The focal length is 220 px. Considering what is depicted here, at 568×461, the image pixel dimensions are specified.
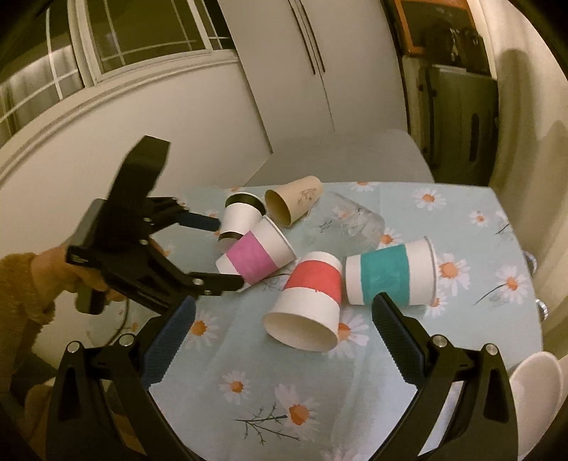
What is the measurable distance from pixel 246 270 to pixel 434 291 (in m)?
0.21

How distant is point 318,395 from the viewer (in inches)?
6.59

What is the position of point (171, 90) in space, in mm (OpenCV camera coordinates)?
(-525, -699, 774)

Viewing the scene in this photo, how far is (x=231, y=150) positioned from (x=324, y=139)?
70.7 centimetres

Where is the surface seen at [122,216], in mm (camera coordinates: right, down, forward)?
(-111, -13, 123)

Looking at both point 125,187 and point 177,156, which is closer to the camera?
point 125,187

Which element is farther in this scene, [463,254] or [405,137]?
[405,137]

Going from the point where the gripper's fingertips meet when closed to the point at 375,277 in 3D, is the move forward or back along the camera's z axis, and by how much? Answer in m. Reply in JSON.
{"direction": "forward", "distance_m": 0.061}

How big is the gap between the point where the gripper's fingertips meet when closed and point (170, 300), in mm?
88

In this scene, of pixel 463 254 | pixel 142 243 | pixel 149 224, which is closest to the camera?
pixel 142 243

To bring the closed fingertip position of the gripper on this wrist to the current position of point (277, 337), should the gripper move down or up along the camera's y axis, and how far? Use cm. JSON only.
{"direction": "down", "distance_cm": 6.9}

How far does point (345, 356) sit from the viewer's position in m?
0.19

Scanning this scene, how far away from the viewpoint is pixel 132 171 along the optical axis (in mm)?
110

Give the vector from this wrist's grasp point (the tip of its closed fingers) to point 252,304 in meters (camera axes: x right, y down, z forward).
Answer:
(-0.037, 0.053, 0.145)

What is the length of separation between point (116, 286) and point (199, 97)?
117.7cm

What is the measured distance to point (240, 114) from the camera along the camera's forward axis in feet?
4.19

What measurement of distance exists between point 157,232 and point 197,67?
0.99m

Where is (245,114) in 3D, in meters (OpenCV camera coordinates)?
(-0.240, -0.840, 1.320)

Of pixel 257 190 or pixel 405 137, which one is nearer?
pixel 257 190

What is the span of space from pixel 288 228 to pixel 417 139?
3.723 feet

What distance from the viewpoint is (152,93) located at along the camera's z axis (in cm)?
68.7

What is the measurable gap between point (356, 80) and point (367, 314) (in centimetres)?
134.7

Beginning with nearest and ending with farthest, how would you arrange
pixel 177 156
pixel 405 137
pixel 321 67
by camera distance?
pixel 405 137
pixel 177 156
pixel 321 67

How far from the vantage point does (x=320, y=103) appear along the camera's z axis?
120.6 centimetres

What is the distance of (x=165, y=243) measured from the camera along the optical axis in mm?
459

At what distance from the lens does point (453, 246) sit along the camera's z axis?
0.23 m

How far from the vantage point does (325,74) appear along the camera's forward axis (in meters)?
1.05
